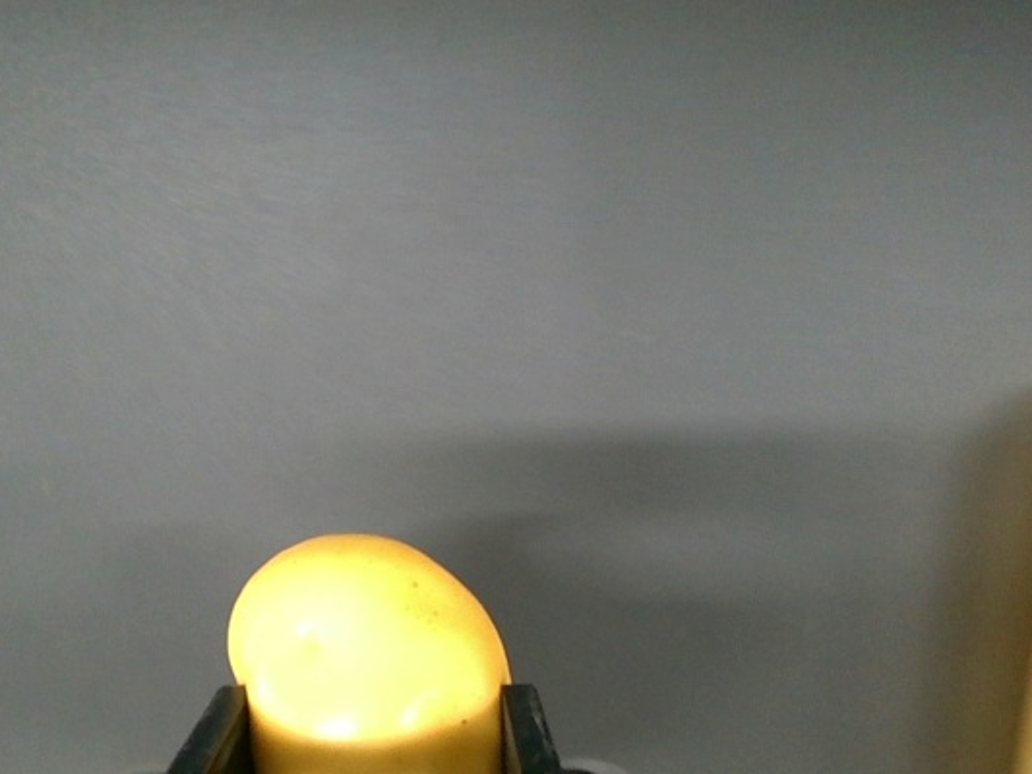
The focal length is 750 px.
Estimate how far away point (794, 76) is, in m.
0.238
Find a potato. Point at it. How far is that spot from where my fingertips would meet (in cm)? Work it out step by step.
Where the fingertips would meet: pixel (379, 756), depth ≈ 16.4 cm
Potato: pixel (361, 666), depth ≈ 14.0 cm
Forward = object depth - fingertip depth = 14.0 - 16.4 = -2.4 cm
Right of the fingertips ≈ -0.2 cm
Down from the fingertips ≈ -2.6 cm
Straight-line distance = sqrt(forward^2 + right^2 + down^2) = sqrt((-2.4)^2 + (-0.2)^2 + (-2.6)^2) = 3.5 cm
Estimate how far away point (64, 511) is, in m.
0.271
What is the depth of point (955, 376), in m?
0.253
